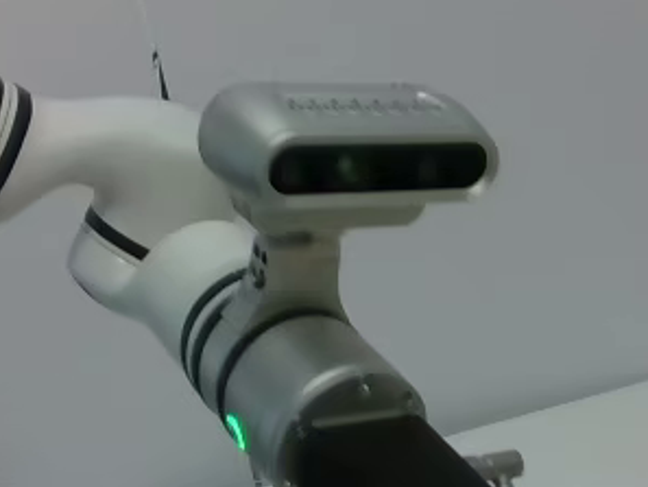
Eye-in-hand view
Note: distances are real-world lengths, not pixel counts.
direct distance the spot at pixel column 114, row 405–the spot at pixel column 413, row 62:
30.2cm.
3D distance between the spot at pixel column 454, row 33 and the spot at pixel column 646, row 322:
24.5cm.
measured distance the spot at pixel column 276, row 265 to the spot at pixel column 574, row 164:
49.6cm.
